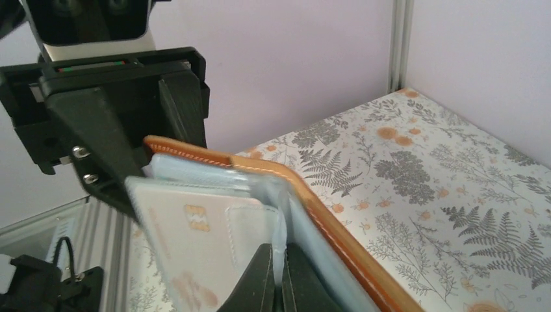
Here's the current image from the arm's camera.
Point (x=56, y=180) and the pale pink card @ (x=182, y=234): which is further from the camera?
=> point (x=56, y=180)
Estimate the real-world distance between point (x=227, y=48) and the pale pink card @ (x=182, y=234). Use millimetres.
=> 493 millimeters
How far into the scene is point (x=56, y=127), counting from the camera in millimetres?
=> 127 millimeters
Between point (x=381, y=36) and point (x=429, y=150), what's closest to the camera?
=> point (x=429, y=150)
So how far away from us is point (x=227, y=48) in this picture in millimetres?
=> 538 millimeters
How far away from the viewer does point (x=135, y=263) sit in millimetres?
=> 481 millimeters
